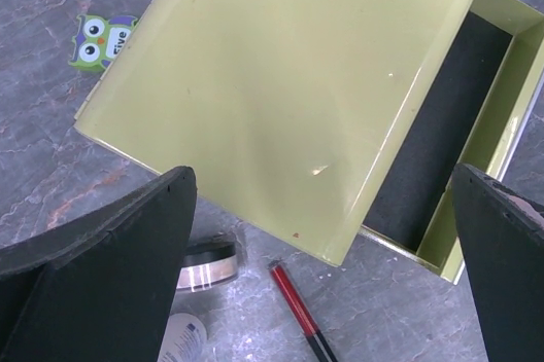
If this photo were printed on thin paper and viewed through the back against a light, would the white bottle near <184, 336> appear to the left or right of the red-black pencil near <315, 338>? Answer: Right
Placing a thin print of this photo face up on a lightbox and looking down, which side would the white bottle near <184, 336> appear on: right or left? Answer: Left
